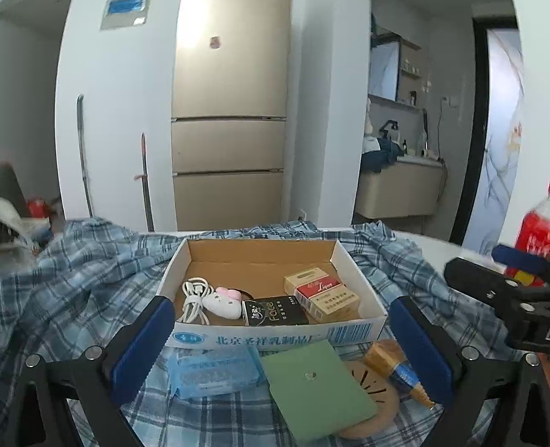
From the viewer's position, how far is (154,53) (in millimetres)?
1212

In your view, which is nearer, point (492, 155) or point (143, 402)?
point (143, 402)

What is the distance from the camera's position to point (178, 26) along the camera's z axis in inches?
32.37

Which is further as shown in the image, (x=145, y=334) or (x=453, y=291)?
(x=453, y=291)

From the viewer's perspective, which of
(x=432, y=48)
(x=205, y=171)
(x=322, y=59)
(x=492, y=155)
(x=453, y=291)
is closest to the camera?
(x=453, y=291)

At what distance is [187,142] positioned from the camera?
3.452 ft

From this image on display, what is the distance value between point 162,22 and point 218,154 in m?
1.060

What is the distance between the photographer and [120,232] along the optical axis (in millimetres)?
439

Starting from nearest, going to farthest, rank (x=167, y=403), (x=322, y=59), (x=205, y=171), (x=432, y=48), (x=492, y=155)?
(x=167, y=403) < (x=205, y=171) < (x=322, y=59) < (x=492, y=155) < (x=432, y=48)

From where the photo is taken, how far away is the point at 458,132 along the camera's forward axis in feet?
5.192

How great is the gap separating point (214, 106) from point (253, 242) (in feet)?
2.823

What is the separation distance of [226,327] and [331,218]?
134.8 centimetres

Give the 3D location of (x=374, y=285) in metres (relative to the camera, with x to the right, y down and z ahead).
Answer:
(0.146, 0.091, 0.351)

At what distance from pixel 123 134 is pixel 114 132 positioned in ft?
0.220

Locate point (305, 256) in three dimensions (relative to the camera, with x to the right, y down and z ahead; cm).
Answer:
(4.8, 5.3, 40.5)

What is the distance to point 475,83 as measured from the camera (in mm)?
1302

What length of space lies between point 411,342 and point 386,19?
233.8 cm

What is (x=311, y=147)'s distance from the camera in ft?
4.881

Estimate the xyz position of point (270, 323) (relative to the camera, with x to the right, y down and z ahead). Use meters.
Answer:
(-0.005, 0.103, 0.250)

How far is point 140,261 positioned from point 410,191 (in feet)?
5.510

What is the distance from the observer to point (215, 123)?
1053mm

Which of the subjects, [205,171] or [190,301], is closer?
[190,301]

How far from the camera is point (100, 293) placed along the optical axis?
10.79 inches
